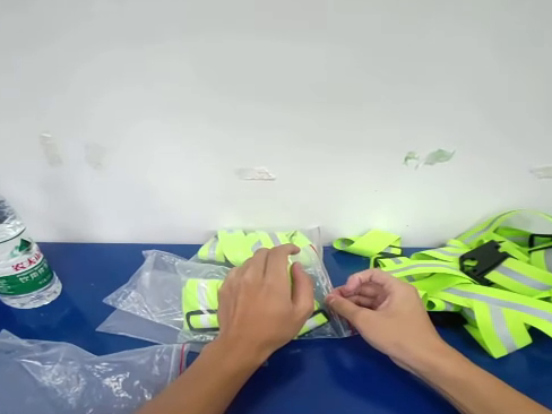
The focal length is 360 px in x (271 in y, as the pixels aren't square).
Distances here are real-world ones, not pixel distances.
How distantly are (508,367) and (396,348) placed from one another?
19.0 cm

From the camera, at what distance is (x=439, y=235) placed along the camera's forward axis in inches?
21.66

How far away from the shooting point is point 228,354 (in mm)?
261

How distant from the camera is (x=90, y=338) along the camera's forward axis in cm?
42.8

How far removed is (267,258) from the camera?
315 mm

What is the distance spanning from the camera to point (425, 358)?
0.258 meters

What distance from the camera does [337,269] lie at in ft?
1.728

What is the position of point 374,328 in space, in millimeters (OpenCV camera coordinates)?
(82, 135, 282)

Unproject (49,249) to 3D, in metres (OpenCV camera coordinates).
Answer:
(-0.366, 0.092, 0.546)

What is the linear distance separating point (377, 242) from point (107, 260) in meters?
0.419

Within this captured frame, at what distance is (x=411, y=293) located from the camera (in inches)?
12.06

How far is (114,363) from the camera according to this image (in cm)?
27.4

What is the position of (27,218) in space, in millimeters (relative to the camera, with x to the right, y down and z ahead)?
(-380, 25, 524)

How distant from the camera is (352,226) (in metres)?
0.538
